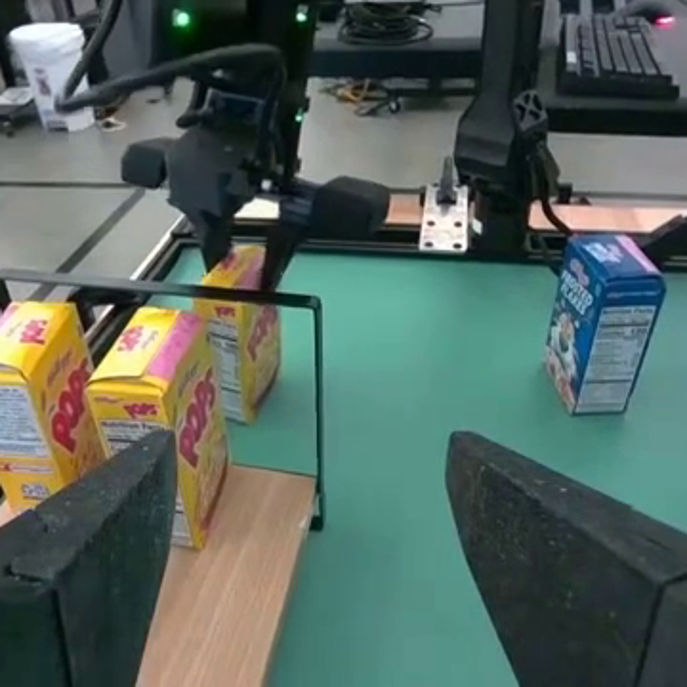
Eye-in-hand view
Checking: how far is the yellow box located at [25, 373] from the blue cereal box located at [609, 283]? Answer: About 0.375 meters.
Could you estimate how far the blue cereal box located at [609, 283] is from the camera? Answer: About 0.416 meters.
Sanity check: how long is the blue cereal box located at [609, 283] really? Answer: About 0.135 meters.
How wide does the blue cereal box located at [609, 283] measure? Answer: About 0.075 meters.
